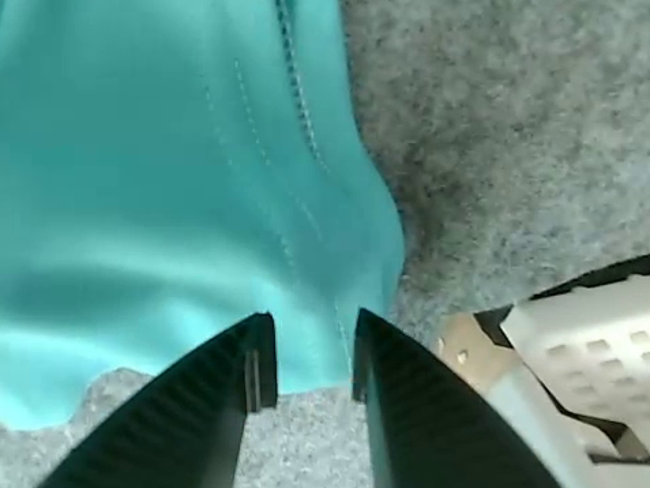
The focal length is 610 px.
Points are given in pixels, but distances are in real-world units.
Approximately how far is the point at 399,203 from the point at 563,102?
4.3 centimetres

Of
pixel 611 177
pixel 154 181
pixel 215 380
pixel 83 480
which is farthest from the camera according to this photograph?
pixel 611 177

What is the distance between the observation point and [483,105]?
0.453 ft

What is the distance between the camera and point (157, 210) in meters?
0.131

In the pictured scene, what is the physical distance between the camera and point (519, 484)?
0.277 feet

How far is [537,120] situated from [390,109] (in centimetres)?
3.5

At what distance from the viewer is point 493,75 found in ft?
0.443

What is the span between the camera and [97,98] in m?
0.122

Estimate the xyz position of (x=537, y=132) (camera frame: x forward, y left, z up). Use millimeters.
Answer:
(143, -49, 26)

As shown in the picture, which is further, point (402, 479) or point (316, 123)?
point (316, 123)

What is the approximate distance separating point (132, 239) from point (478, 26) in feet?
0.282

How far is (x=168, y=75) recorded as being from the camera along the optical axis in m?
0.123

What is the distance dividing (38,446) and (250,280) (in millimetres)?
84

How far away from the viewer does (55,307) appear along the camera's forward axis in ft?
0.431

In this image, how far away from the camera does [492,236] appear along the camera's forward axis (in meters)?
0.155

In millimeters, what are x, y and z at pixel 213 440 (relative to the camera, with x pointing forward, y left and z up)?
(95, 17, -30)

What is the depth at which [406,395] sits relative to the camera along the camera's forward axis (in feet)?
0.345

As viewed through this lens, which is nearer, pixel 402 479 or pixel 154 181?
pixel 402 479

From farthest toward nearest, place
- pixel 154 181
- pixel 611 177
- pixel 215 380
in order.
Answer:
pixel 611 177 → pixel 154 181 → pixel 215 380

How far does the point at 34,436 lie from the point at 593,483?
14.1 centimetres

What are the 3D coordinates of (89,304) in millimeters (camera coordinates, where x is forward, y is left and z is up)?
(133, 51, -13)

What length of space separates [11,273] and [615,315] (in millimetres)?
142

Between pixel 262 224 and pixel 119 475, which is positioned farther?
pixel 262 224
